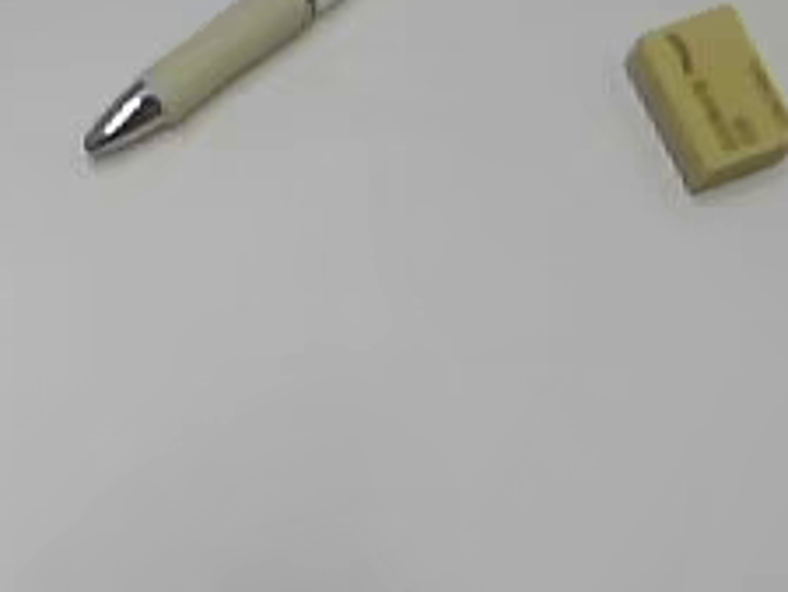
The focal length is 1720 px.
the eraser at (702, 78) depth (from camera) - 34.0 cm
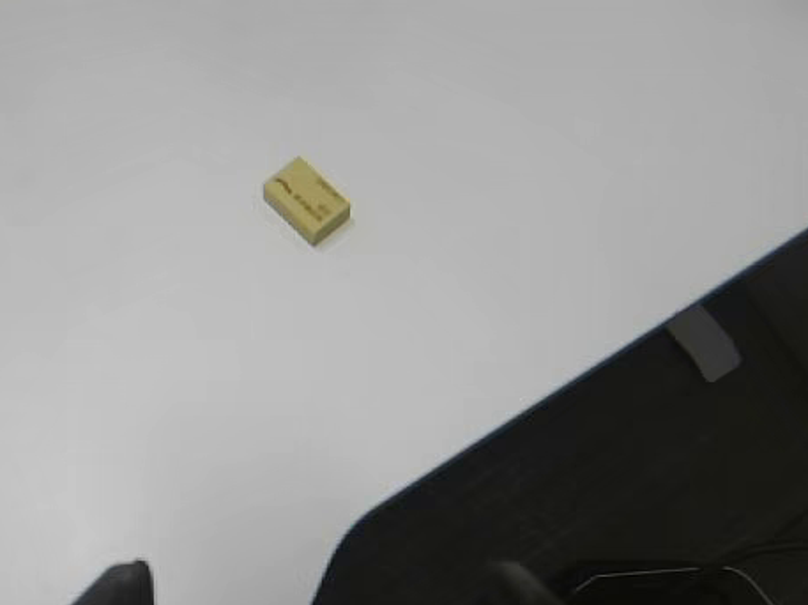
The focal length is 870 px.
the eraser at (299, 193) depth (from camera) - 35.2 cm
